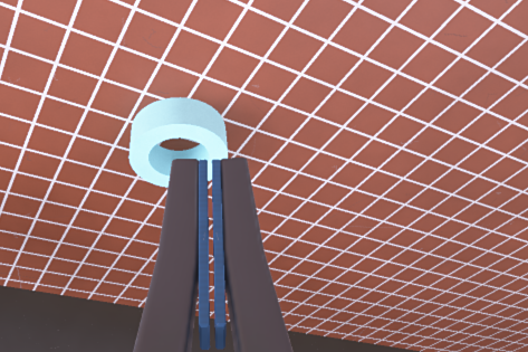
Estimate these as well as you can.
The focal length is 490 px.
- the roll of tape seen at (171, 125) distance (gripper tips): 12 centimeters
- point (17, 313) depth estimate: 42 centimeters
- measured fingertip distance to point (248, 108): 14 centimeters
